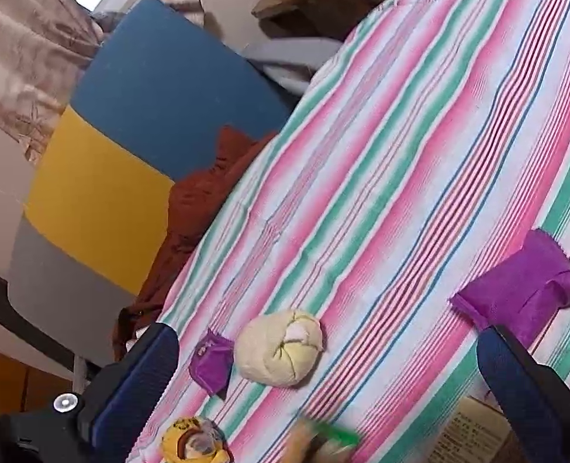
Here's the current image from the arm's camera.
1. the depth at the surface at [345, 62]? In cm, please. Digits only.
42.3
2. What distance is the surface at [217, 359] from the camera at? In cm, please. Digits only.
33.5
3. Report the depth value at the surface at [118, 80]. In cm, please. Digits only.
85.8
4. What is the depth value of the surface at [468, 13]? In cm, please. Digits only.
28.6
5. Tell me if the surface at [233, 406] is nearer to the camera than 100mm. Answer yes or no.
No.
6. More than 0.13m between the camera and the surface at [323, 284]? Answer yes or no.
Yes.
